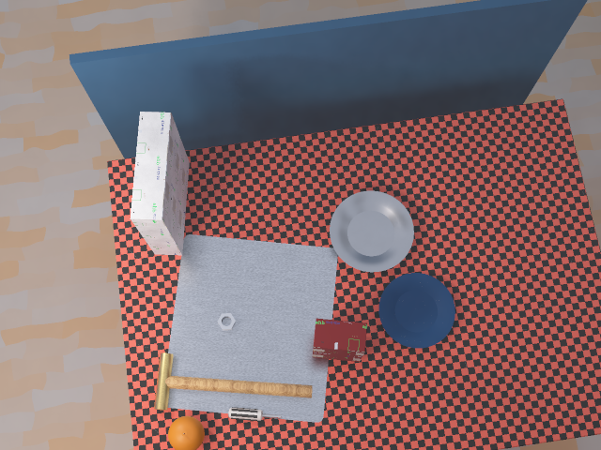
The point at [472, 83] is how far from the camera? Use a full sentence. The z-distance from the camera to the point at [472, 83] is 2.05 m.
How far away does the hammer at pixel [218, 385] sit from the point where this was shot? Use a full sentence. The estimated depth of the hammer at pixel [218, 385] from the camera is 1.72 m.
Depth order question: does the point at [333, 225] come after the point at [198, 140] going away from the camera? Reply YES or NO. NO
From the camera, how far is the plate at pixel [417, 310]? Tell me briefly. The plate at pixel [417, 310] sits 1.78 m from the camera.
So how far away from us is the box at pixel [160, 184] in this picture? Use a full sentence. Looking through the camera, the box at pixel [160, 184] is about 1.57 m away.
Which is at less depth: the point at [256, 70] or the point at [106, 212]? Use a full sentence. From the camera's viewpoint, the closer of the point at [256, 70] and the point at [106, 212] is the point at [256, 70].
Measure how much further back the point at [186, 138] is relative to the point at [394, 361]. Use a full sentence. Along the optical axis, the point at [186, 138] lies beyond the point at [394, 361] by 0.36 m.
